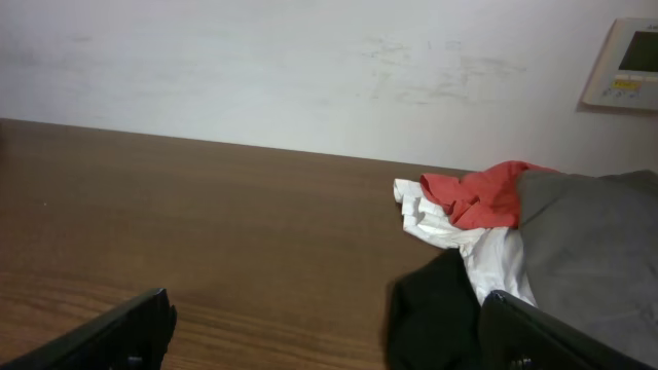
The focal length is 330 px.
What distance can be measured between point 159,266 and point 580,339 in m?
0.365

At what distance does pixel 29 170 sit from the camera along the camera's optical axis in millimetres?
511

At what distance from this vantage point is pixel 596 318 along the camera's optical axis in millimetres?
269

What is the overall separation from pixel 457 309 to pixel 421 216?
0.162 metres

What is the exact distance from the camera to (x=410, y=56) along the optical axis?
0.539 meters

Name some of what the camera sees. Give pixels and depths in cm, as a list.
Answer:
- wall panel (627, 62): 49.1 cm

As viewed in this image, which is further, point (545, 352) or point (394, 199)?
point (394, 199)

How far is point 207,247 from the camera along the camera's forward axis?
37.9 cm

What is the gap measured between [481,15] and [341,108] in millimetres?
257

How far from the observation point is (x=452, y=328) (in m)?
0.276

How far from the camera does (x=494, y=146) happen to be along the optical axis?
0.589 metres

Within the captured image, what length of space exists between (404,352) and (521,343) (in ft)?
0.673

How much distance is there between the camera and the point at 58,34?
601 mm

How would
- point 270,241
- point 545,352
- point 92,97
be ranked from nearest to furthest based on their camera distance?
point 545,352
point 270,241
point 92,97

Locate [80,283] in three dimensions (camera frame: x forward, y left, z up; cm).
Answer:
(32.1, 23.8, -9.6)

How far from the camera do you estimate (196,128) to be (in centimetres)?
65.2

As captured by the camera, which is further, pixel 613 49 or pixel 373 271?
pixel 613 49

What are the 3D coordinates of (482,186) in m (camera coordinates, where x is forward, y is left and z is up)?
(0.528, -0.249, -0.004)
